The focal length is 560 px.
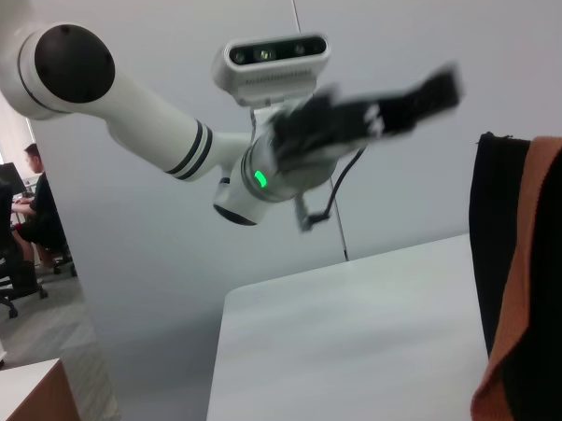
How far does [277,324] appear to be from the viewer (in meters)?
0.676

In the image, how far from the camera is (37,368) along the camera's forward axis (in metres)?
1.310

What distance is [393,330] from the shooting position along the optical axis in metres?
0.591

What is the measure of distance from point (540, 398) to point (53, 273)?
485.6cm

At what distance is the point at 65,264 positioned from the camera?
4826 millimetres

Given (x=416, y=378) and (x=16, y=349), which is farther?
(x=16, y=349)

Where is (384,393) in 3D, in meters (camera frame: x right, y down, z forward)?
(0.088, 0.156, 0.481)

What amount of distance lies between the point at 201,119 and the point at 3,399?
79.6 centimetres

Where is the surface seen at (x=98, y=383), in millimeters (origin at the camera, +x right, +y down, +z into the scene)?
(-757, 718, 2372)

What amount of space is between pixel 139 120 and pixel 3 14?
130mm

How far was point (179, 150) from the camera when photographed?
52.9cm

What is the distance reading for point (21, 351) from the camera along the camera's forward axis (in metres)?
3.018

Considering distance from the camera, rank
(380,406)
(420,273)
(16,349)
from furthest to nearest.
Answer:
(16,349) > (420,273) > (380,406)

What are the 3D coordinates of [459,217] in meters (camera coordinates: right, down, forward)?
(0.268, 0.010, 0.846)

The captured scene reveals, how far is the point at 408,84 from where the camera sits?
2.637 ft

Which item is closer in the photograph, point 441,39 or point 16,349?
point 441,39

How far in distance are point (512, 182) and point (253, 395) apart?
1.077 feet

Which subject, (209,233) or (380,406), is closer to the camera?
(380,406)

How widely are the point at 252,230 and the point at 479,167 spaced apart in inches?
21.28

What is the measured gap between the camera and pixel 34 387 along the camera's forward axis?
1.209m

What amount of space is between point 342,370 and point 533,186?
30.7cm

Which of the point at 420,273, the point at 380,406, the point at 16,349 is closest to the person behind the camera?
the point at 380,406

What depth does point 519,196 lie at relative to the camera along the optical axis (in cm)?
29.5
